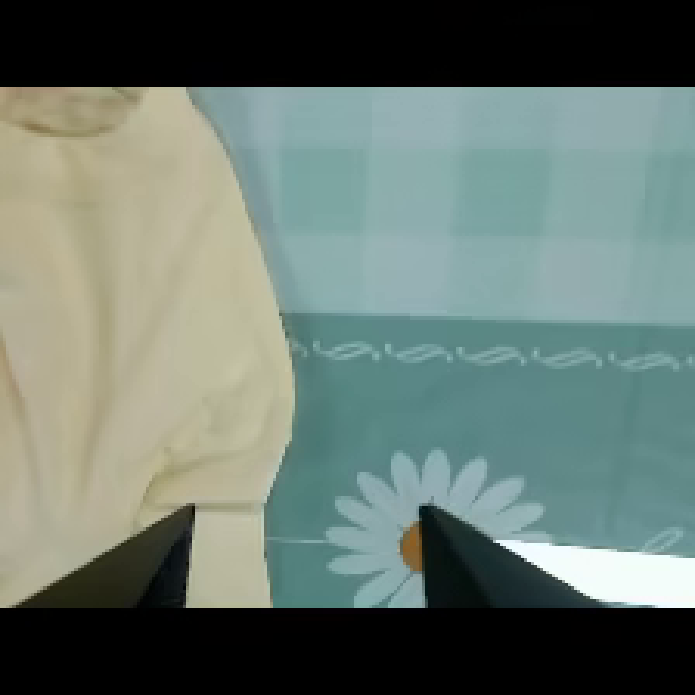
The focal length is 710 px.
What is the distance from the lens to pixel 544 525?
382 mm

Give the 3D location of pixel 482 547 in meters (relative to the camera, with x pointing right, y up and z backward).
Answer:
(0.041, -0.037, -0.162)

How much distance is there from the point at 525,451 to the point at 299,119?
19.9 cm

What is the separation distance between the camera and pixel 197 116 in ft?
1.07

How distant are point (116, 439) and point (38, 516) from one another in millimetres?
74

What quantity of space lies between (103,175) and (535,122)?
0.20 meters

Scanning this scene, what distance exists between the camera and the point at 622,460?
14.32 inches

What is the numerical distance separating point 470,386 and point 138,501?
19.4 cm

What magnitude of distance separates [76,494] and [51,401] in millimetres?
58

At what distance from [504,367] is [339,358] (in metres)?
0.08

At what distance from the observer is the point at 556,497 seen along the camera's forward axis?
37.5 centimetres

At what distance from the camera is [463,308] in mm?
345

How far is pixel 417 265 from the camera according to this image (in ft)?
1.11

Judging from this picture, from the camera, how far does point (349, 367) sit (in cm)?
36.2

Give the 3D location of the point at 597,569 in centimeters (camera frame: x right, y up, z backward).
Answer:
(16.1, -9.9, -38.7)

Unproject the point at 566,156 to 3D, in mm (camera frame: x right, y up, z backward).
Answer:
(117, 102, -316)

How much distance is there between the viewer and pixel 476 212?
32.8 cm

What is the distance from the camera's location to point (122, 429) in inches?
15.29
